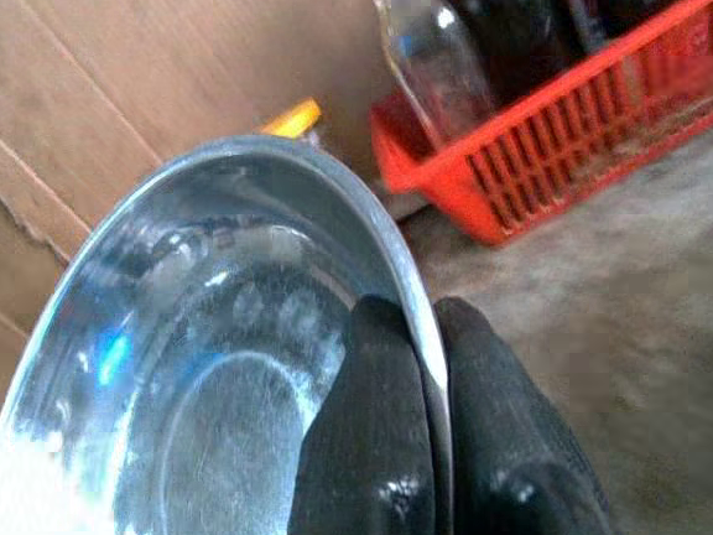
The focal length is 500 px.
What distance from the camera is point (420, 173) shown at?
0.856ft

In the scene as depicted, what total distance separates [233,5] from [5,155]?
0.261 m

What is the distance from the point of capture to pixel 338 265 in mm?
133

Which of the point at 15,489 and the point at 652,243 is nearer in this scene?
the point at 15,489

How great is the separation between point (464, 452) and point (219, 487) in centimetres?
10.8

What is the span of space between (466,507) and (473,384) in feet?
0.050

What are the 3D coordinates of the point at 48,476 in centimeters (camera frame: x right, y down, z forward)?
(-9.9, 6.8, 16.5)

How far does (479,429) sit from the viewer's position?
62 millimetres

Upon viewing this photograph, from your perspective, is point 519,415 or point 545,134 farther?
point 545,134

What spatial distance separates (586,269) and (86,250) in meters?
0.227

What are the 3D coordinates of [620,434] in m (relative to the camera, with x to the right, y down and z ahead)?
(0.097, 0.061, 0.181)

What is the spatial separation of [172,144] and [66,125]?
94mm

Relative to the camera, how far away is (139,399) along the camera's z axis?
0.174 meters

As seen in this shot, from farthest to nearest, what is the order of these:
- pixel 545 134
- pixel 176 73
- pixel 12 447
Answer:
pixel 176 73 > pixel 545 134 > pixel 12 447

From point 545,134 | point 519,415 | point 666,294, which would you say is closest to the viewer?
point 519,415

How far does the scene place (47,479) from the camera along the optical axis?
164 mm

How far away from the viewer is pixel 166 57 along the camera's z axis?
0.439 metres

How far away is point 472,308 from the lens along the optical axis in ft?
0.290

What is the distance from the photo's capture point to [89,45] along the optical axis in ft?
1.413

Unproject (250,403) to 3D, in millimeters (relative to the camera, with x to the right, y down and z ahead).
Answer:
(-31, 40, 149)

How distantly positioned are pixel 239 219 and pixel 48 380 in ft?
0.279

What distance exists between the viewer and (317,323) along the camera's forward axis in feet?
0.461

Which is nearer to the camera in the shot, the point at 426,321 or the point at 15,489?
the point at 426,321
